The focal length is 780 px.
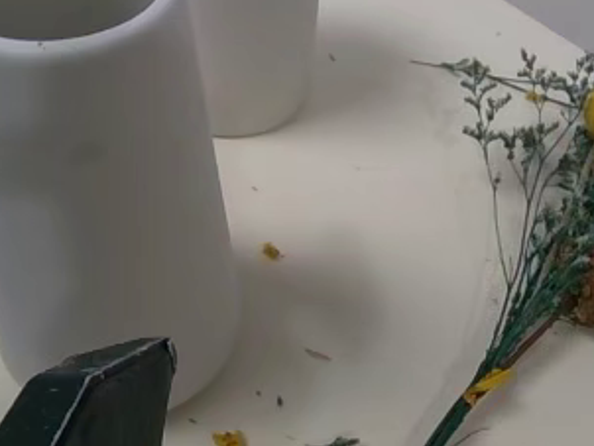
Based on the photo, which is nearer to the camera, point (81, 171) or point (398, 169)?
point (81, 171)

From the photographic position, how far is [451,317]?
305mm

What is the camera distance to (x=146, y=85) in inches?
7.50

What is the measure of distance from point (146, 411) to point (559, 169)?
31.2 cm

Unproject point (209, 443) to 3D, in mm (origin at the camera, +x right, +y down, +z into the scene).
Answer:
(-29, 74, 259)

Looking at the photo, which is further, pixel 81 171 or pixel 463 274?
pixel 463 274

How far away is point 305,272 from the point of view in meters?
0.314

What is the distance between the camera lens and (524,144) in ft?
1.237

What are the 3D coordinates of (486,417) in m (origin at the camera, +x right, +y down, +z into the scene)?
(0.069, 0.071, 0.275)

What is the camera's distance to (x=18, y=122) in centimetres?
18.5

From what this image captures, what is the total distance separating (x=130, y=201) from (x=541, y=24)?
327mm

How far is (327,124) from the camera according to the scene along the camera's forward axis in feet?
1.239

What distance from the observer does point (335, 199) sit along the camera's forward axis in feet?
1.131

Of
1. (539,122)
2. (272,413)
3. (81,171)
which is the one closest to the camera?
(81,171)

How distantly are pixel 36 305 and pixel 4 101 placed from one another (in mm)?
68

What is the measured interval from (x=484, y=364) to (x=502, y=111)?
0.539 ft

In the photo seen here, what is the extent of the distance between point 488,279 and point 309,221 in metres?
0.080

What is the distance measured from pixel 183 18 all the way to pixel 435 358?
16.0cm

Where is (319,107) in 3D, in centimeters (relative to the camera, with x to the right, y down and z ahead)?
(1.2, -5.6, 38.6)

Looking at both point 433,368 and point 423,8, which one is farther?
point 423,8

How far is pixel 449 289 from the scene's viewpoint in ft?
1.033

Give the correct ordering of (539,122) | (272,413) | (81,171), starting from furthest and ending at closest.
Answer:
1. (539,122)
2. (272,413)
3. (81,171)

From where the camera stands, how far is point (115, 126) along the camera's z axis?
0.625 ft
